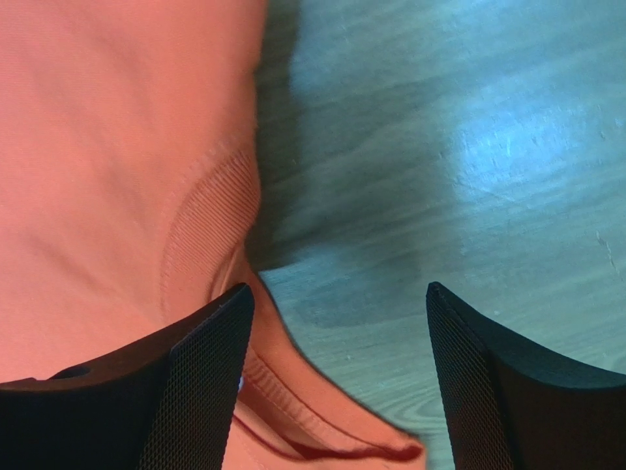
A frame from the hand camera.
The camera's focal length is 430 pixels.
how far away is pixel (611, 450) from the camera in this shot Roughly 4.5 cm.
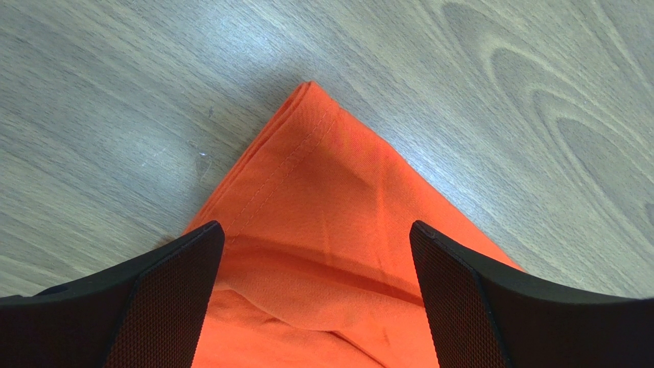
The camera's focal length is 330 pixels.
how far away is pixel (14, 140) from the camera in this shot Roughly 14.3 cm.
